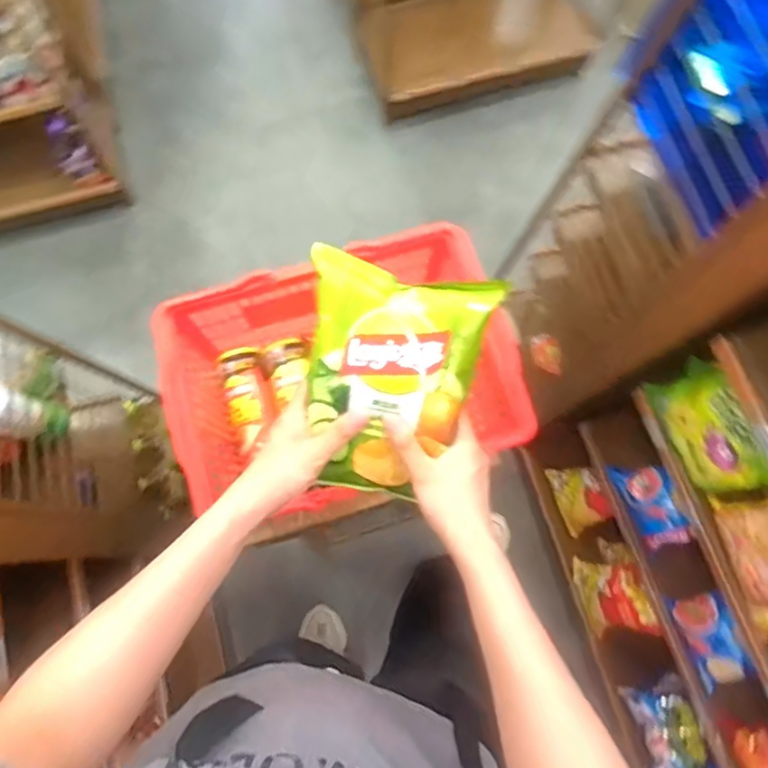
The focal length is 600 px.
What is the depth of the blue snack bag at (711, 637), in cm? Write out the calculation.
Opposite edges: (694, 596), (733, 683)
Real span ≈ 16.0 cm
Apparent span = sqrt((733 - 694)^2 + (683 - 596)^2) = 95 px
Distance = focal length * real span / apparent span = 600 * 16.0 / 95 = 101.1 cm
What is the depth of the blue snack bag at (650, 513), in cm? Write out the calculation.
Opposite edges: (610, 466), (656, 551)
Real span ≈ 17.5 cm
Apparent span = sqrt((656 - 610)^2 + (551 - 466)^2) = 97 px
Distance = focal length * real span / apparent span = 600 * 17.5 / 97 = 108.2 cm
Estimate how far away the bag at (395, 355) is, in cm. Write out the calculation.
Opposite edges: (348, 251), (348, 487)
Real span ≈ 21.1 cm
Apparent span = 487 - 251 = 236 px
Distance = focal length * real span / apparent span = 600 * 21.1 / 236 = 53.6 cm
